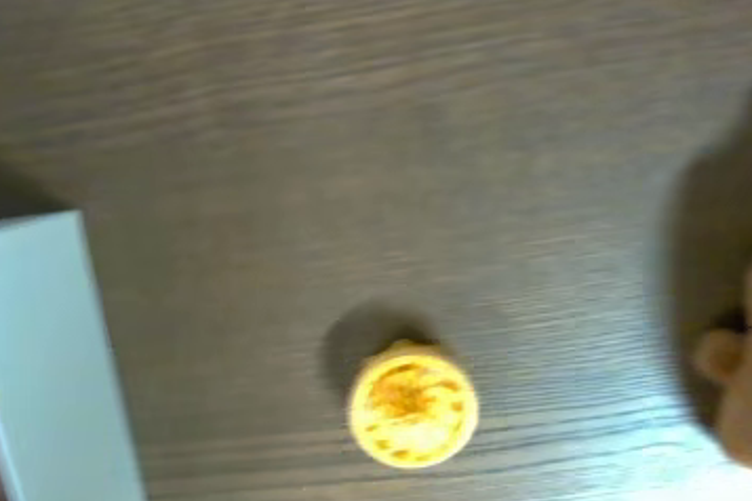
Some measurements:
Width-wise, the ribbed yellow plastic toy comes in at 54 mm.
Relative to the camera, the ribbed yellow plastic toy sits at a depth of 283 mm.
